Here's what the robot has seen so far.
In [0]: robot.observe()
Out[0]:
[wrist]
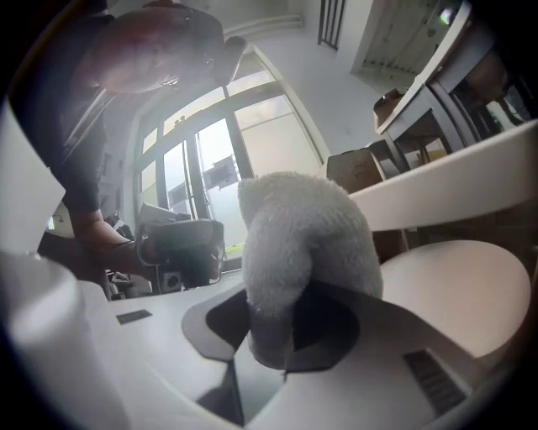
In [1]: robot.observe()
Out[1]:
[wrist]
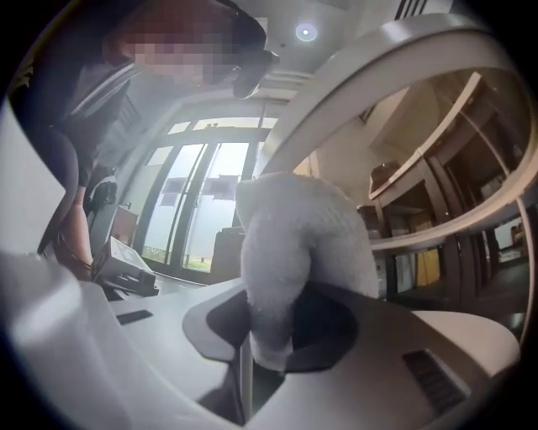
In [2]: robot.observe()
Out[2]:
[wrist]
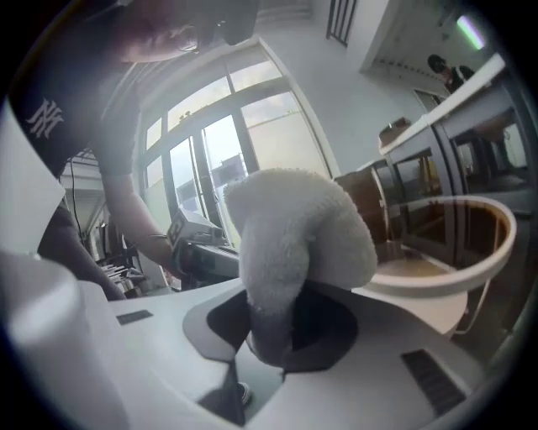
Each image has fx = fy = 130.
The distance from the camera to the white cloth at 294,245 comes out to 68 mm.
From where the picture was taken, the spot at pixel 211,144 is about 1787 mm away.
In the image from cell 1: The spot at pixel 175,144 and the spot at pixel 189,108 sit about 1852 mm from each other.
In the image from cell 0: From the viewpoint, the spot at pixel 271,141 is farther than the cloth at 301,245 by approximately 1577 mm.
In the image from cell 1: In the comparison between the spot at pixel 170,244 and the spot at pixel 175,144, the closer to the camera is the spot at pixel 170,244.
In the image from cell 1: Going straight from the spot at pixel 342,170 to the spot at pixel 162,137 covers 3818 mm.
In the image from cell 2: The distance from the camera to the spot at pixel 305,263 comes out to 70 mm.
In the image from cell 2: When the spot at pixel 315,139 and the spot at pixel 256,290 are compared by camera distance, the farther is the spot at pixel 315,139.
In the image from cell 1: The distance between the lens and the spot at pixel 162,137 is 2211 mm.
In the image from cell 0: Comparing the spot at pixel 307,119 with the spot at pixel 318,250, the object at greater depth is the spot at pixel 307,119.
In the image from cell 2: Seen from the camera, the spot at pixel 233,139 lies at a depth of 1733 mm.
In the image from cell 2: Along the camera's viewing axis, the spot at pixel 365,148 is 1177 mm out.
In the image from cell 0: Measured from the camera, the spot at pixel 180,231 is 115 mm away.
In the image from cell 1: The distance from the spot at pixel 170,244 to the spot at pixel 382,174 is 2180 mm.
